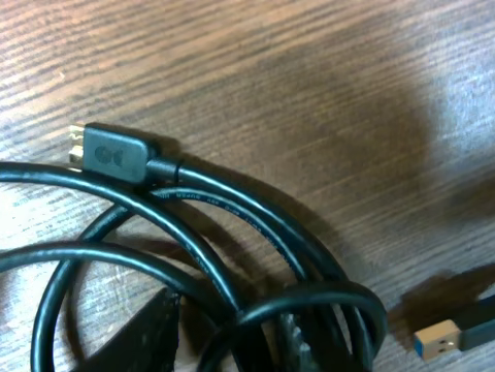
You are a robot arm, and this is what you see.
Does nudging the blue USB plug at column 462, row 329 toward the right edge of the picture mean closing in on the small plug at column 112, row 153 sideways?
A) no
B) yes
A) no
If the robot grabbed the blue USB plug at column 462, row 329 when it meant to grab the small plug at column 112, row 153, did it err to the right or left?
A) left
B) right
B) right
